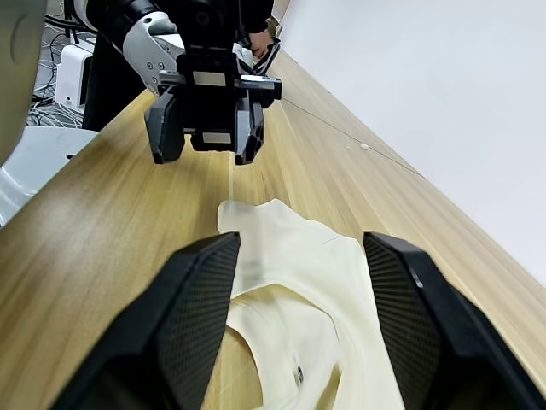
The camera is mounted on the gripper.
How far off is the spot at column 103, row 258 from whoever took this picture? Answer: 17.9 cm.
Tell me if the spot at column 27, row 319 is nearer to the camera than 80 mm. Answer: No.
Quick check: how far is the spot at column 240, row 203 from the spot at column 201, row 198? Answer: 4.1 cm.
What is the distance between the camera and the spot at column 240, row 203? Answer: 28.1 cm.
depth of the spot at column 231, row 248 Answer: 9.3 cm.
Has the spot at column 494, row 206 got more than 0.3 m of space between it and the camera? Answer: Yes.
